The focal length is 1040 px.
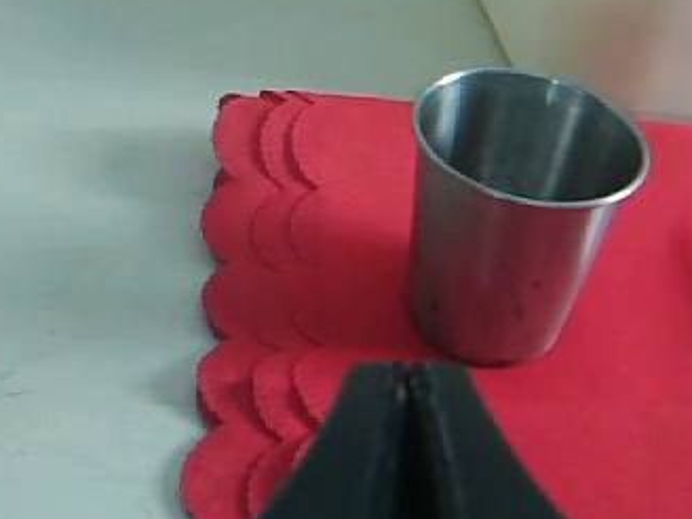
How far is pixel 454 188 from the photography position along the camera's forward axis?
11.94 inches

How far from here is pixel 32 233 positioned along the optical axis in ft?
1.279

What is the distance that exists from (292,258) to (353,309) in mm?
32

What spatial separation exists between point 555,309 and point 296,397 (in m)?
0.089

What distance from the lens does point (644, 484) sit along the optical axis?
0.330 metres

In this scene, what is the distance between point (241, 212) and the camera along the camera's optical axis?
1.293ft

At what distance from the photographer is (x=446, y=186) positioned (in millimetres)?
307

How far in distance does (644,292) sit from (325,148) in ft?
0.445

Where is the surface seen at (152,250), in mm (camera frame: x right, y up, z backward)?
(-71, 4, -390)

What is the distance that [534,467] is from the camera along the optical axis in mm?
331

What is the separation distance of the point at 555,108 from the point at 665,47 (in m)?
0.112

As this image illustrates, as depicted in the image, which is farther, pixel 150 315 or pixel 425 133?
pixel 150 315

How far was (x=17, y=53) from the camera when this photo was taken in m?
0.475

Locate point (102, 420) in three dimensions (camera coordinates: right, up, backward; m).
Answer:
(-0.074, -0.049, -0.332)

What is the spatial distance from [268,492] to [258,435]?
0.021m

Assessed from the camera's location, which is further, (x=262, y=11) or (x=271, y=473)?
(x=262, y=11)

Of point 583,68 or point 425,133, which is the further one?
point 583,68

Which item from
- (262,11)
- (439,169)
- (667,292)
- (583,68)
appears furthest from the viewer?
(262,11)

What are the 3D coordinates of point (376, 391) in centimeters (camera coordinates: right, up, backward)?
(0.3, -1.3, -10.7)

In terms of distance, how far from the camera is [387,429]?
0.325 feet

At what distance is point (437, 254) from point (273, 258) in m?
0.079

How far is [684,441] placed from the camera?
34.4cm

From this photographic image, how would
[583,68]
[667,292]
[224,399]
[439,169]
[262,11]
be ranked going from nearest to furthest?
[439,169] < [224,399] < [667,292] < [583,68] < [262,11]
